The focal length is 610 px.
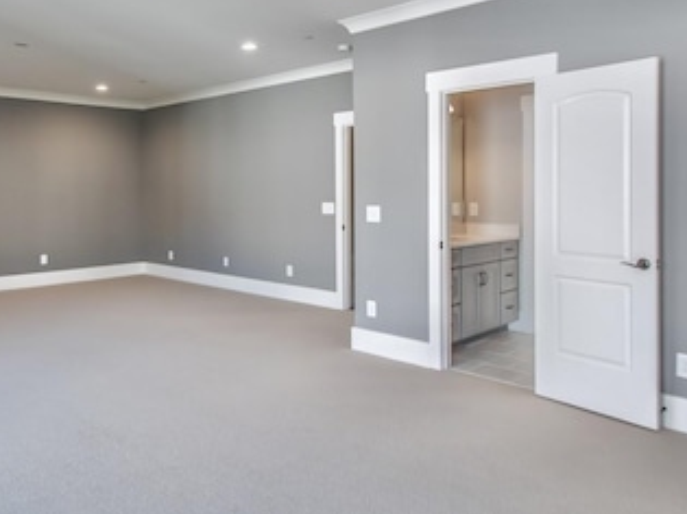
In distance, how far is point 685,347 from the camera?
3.96 m

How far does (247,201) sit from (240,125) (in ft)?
3.28

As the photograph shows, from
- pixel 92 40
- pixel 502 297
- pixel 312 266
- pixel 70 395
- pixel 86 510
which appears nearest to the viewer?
pixel 86 510

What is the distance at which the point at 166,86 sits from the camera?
300 inches

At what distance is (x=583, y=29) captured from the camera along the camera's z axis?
4.06 metres

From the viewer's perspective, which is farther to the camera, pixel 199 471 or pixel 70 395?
pixel 70 395

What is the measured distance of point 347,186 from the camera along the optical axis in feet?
22.8

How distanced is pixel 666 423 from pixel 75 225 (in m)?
7.25

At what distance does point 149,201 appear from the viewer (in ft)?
29.8

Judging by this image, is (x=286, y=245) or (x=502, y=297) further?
(x=286, y=245)

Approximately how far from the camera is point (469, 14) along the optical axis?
14.7ft

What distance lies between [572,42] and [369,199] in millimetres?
1841

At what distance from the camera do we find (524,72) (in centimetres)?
428

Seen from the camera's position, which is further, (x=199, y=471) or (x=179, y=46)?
(x=179, y=46)

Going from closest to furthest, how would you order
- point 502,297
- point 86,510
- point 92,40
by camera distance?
point 86,510 → point 92,40 → point 502,297

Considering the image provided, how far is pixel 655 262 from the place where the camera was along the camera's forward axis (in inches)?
153

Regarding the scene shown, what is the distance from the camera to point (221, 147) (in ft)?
26.3

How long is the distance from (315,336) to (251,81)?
350 centimetres

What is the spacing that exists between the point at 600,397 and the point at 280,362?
2.13 metres

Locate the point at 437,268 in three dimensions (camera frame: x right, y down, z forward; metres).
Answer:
(0.64, 0.07, 4.84)

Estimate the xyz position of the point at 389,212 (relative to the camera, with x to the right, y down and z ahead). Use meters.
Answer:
(0.32, -0.38, 5.07)

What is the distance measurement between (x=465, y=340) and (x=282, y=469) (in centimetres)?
309

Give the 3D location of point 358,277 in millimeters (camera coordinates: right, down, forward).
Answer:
(80, 154, 5305)
